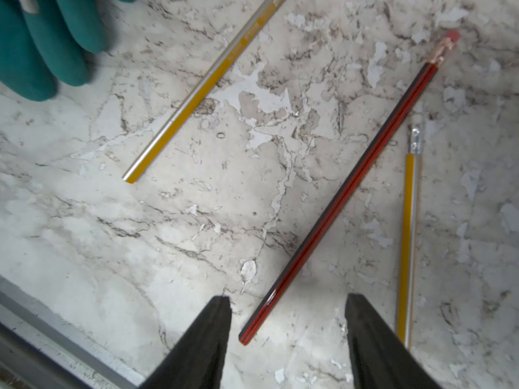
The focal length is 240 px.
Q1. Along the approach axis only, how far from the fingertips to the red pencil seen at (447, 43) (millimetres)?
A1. 74mm or so.

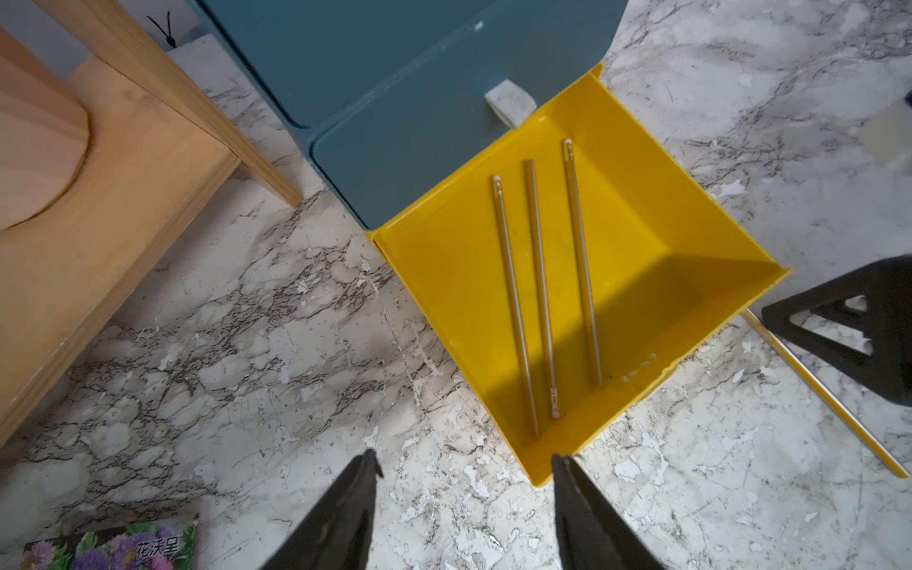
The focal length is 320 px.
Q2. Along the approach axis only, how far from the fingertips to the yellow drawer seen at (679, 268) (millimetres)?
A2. 166mm or so.

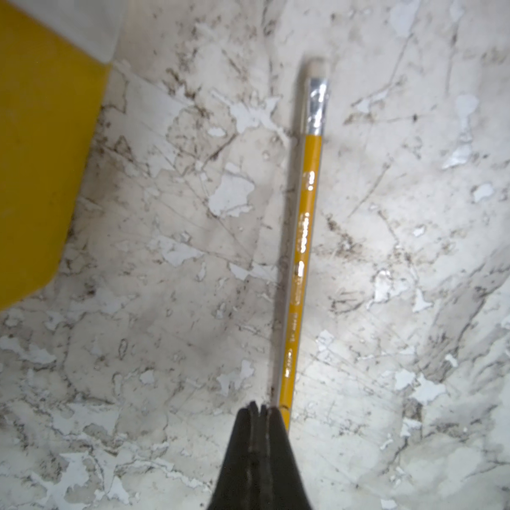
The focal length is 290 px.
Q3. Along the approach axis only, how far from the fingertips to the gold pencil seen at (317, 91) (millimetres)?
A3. 41mm or so.

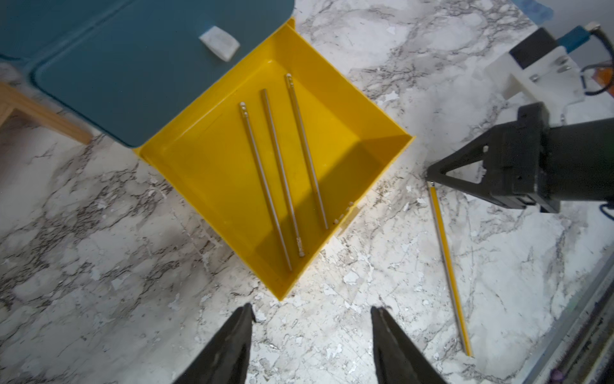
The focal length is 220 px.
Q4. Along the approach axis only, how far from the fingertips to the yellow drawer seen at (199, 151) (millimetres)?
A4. 178mm or so.

